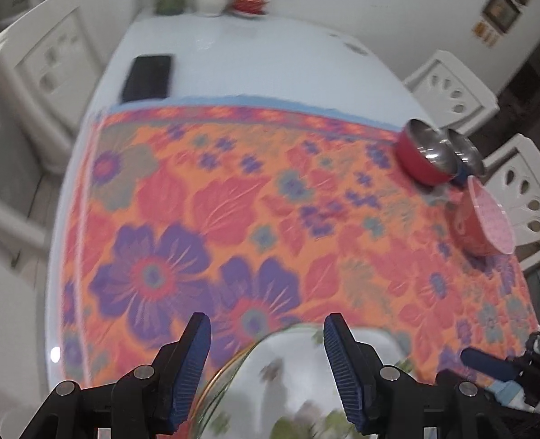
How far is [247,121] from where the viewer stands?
371 millimetres

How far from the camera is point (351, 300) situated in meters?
0.267

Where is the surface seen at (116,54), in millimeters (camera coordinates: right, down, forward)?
(-311, -352, 437)

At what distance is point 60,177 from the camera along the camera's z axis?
0.924 meters

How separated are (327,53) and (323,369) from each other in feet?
2.491

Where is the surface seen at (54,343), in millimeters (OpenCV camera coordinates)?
(-188, 102, 168)

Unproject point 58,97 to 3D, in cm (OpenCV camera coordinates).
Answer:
(-36.0, -22.4, 34.4)

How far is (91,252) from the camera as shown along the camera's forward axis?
0.217 meters

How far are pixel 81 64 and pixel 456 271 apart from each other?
0.791 meters

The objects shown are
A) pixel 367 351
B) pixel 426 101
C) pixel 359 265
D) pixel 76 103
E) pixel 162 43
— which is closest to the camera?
pixel 367 351

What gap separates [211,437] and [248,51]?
0.655 m

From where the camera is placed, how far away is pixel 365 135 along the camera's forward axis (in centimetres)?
44.4

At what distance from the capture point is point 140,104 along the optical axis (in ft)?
1.137

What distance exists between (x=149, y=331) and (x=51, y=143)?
1.139ft

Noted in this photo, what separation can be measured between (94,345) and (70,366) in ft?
0.107

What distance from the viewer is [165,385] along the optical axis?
2.54 inches

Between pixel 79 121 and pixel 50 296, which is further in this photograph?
pixel 79 121

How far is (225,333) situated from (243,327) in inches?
0.66

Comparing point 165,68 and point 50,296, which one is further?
point 165,68

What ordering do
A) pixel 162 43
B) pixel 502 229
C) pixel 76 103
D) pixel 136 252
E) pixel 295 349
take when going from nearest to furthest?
pixel 295 349 < pixel 136 252 < pixel 502 229 < pixel 76 103 < pixel 162 43

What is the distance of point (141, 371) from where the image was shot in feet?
0.222

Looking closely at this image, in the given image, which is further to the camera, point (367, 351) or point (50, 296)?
point (50, 296)

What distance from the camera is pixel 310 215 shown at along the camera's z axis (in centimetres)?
31.0
